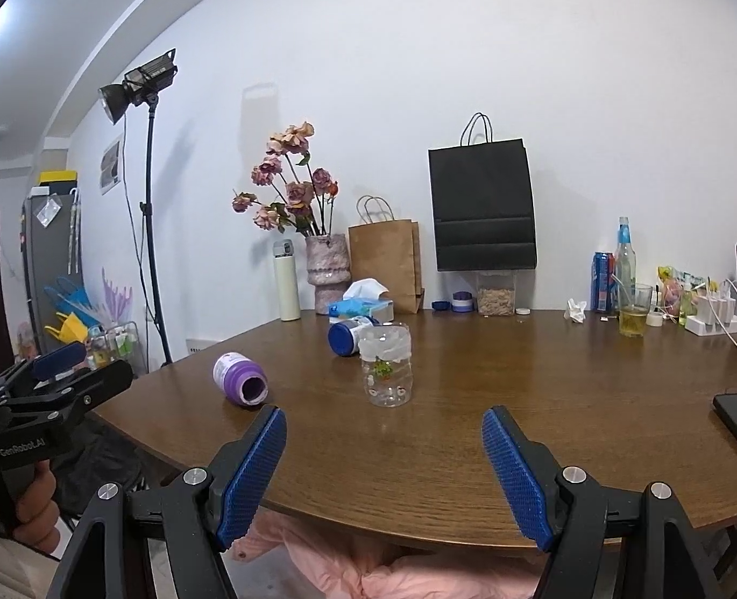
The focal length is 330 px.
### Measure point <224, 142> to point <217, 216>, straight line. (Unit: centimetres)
The distance is about 31.9 centimetres.

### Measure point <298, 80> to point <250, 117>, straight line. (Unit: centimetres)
The distance is about 24.2 centimetres.

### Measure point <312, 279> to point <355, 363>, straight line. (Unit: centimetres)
The distance is about 46.6 centimetres.

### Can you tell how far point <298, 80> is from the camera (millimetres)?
I'd say 1000 millimetres.

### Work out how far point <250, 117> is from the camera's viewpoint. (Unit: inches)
Its depth is about 43.4 inches.

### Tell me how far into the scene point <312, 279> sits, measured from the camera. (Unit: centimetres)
97.6 centimetres or so.

